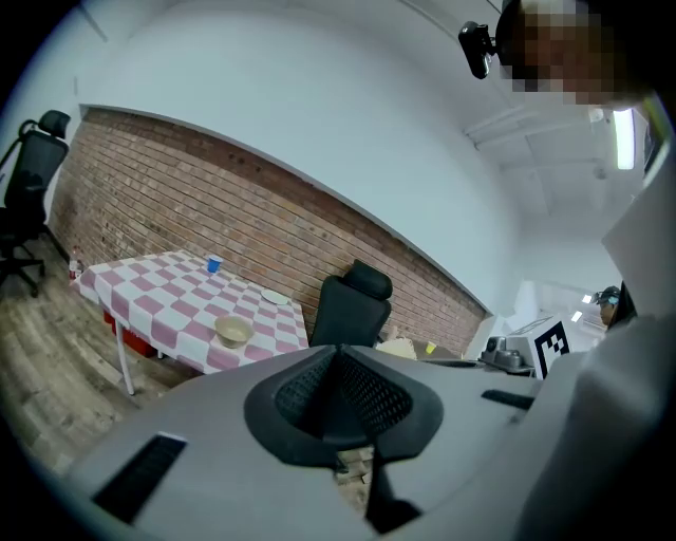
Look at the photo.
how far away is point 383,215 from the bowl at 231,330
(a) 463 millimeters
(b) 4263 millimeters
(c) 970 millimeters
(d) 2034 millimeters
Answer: (c)
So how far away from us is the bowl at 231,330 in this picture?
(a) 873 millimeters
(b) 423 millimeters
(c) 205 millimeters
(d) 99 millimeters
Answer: (b)
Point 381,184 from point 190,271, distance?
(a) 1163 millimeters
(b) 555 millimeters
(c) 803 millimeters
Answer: (a)
